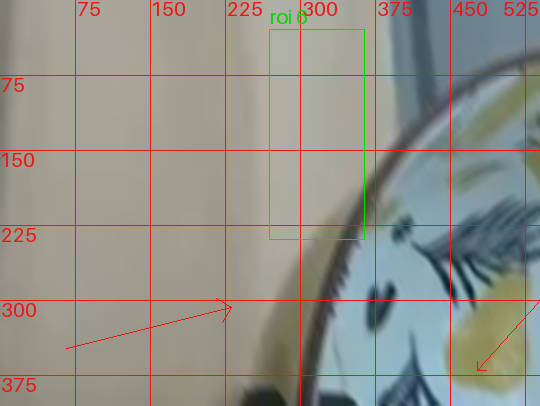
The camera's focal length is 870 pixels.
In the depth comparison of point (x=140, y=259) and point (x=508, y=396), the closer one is point (x=508, y=396).
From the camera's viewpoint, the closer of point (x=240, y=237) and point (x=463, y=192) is point (x=463, y=192).
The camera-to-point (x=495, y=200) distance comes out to 15.8cm.
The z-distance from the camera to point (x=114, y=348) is 27.0cm.
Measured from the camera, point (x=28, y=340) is 25.2cm away.
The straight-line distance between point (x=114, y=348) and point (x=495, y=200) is 15.0cm.
